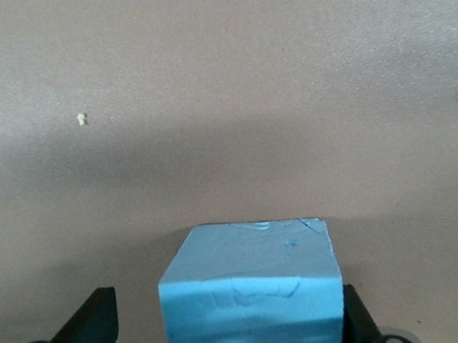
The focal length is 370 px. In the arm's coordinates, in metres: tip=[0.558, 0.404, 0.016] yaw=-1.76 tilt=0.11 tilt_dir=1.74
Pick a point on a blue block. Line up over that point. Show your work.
Blue block: at (251, 292)
Where the gripper would land: (226, 292)
Error right in the image ≈ 0.015 m
Error up in the image ≈ 0.024 m
Image right, in the arm's axes = (cos(yaw), sin(yaw)) = (cos(-1.76), sin(-1.76)) = (-0.188, -0.982)
Image up, in the arm's axes = (-sin(yaw), cos(yaw)) = (0.982, -0.188)
Move = error right * image right + error up * image up = 0.015 * (-0.188, -0.982) + 0.024 * (0.982, -0.188) = (0.021, -0.019) m
New position = tip + move = (0.558, 0.404) + (0.021, -0.019) = (0.579, 0.385) m
Distance to move = sqrt(0.021^2 + (-0.019)^2) = 0.028 m
Already lined up (within 0.02 m)? 0.028 >= 0.02, so no
